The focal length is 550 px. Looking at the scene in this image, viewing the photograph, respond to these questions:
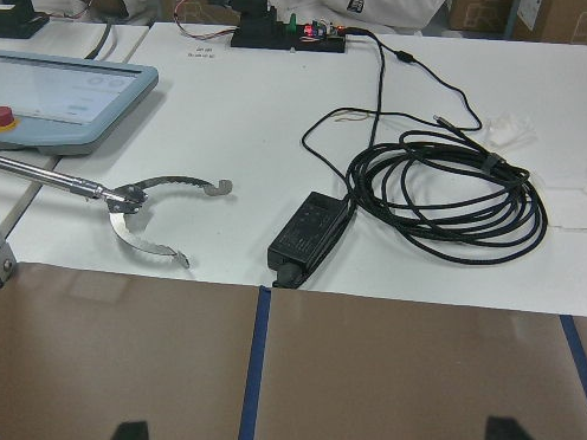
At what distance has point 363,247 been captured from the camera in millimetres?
600

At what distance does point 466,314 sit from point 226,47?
26.97 inches

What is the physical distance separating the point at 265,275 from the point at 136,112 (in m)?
0.367

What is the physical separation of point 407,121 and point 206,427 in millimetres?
558

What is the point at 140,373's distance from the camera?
0.390 meters

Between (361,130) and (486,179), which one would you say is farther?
(361,130)

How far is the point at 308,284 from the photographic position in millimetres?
555

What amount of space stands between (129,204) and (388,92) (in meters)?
0.444

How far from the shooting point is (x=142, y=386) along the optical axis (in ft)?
1.252

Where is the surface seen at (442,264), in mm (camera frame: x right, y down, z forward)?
(156, 47, 585)

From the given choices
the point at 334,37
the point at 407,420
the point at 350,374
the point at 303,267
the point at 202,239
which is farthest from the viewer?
the point at 334,37

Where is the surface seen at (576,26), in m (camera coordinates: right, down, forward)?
(1.165, -0.796, 2.321)

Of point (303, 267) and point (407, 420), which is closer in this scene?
point (407, 420)

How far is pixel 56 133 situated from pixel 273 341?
447 millimetres

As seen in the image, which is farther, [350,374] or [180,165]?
[180,165]

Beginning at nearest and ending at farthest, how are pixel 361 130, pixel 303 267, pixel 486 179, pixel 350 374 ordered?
pixel 350 374
pixel 303 267
pixel 486 179
pixel 361 130

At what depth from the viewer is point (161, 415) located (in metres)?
0.366

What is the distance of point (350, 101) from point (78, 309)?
0.538 metres

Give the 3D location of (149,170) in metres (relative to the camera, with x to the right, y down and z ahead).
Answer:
(-0.182, -0.062, 0.691)

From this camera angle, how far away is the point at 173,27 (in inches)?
39.93

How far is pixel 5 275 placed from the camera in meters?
0.440

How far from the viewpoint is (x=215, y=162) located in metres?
0.707

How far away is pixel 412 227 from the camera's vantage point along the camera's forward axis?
613mm
